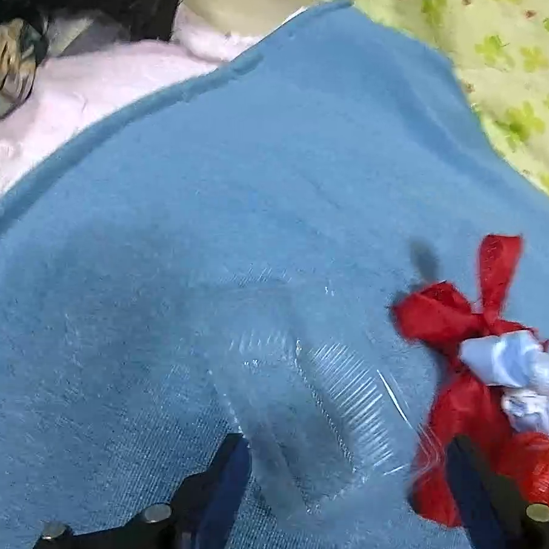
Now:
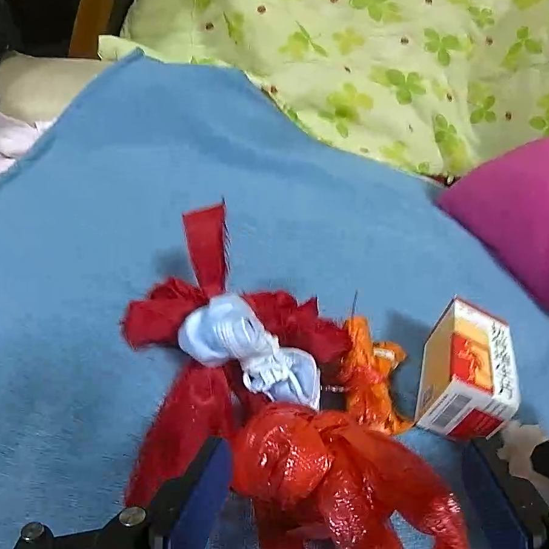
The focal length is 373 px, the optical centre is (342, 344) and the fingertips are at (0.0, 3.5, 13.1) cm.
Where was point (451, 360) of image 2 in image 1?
out of view
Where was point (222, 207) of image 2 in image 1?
[518, 238]
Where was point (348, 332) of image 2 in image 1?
out of view
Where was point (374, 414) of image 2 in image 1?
out of view
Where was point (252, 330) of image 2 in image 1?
out of view
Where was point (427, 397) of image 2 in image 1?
out of view
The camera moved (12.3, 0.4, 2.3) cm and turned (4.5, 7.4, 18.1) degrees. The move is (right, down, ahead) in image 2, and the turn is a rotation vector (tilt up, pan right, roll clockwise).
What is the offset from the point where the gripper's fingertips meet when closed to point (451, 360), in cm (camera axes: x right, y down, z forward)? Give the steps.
In image 1: out of view, so can't triangulate
Depth ~ 19.9 cm
Right of the camera ~ 6.0 cm
Down from the camera ~ 0.9 cm
From the fingertips = (right, down, depth) - fingertips = (6.0, 0.9, 19.9) - (0.0, 3.5, 13.1) = (6.0, -2.6, 6.8) cm
If I closed now, would that point be between the fingertips? no
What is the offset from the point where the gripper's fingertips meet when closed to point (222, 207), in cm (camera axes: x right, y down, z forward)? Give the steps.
In image 1: (518, 238)
Lens distortion: too large to triangulate
Depth ~ 18.9 cm
Right of the camera ~ -6.7 cm
Down from the camera ~ -7.6 cm
From the fingertips = (right, down, depth) - fingertips = (-6.7, -7.6, 18.9) - (0.0, 3.5, 13.1) = (-6.7, -11.1, 5.8) cm
If I closed now, would that point be between the fingertips? no
